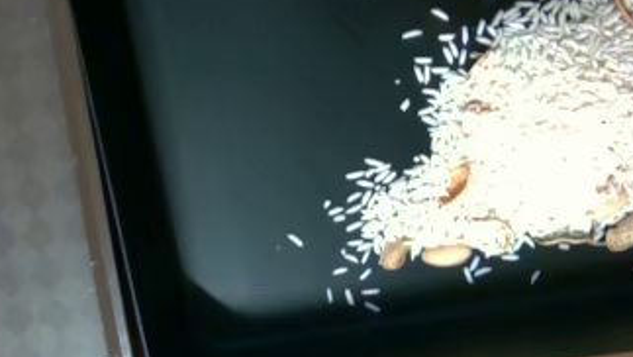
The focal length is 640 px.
what is distance of point (298, 228) to the camera
Measure in m. Number only.
Answer: 0.256
What's the camera depth reading for point (108, 140), in m? Number only.
Answer: 0.224
Is point (243, 255) more distant from the camera than 0.5 metres? Answer yes or no.
Answer: No.
What is the direct line distance between point (381, 185) and point (620, 132), in m? Number only.
Answer: 0.089
For this image, determine the depth of point (377, 20). Measure in m. Number only.
Answer: 0.249
How much distance separates the camera from point (22, 177), in m? Number only.
Answer: 0.250
